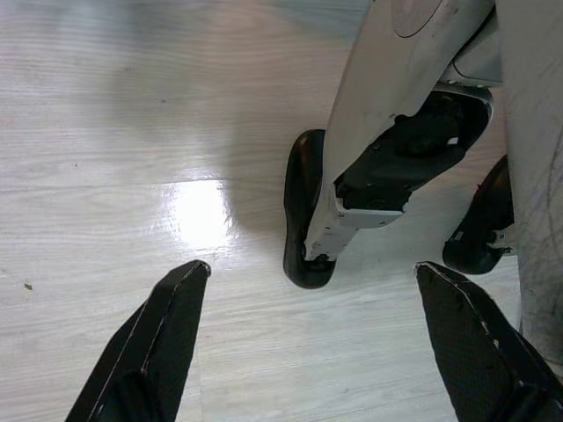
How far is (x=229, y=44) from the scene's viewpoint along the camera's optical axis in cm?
40.7

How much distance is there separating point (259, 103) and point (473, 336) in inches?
15.52

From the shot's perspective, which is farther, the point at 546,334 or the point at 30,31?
the point at 30,31

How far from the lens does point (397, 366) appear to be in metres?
0.540

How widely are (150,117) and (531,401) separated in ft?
1.381

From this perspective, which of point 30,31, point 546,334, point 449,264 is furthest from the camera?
point 449,264

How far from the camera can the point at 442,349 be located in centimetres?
9.4

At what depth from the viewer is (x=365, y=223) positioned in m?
0.304

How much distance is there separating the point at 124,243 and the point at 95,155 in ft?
0.364

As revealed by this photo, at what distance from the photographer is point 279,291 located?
0.494 meters

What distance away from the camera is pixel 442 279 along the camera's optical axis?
0.319ft

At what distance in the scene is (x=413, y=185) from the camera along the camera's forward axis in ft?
0.780

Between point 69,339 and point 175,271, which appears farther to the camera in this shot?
point 69,339

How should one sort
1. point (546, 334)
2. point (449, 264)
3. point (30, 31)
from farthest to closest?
point (449, 264) > point (30, 31) > point (546, 334)

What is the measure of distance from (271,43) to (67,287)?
382 millimetres

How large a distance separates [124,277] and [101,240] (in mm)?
54

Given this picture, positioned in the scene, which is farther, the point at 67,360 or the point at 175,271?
the point at 67,360

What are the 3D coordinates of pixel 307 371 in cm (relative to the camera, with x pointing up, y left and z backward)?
(-23.1, -3.7, -51.3)

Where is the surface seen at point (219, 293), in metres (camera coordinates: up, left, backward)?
(-0.110, 0.084, -0.477)

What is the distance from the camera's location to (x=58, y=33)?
37.6cm

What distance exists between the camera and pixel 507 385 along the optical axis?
67mm

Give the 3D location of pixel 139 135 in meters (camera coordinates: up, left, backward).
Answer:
(0.087, 0.165, -0.412)

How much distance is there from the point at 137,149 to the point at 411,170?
0.320 metres
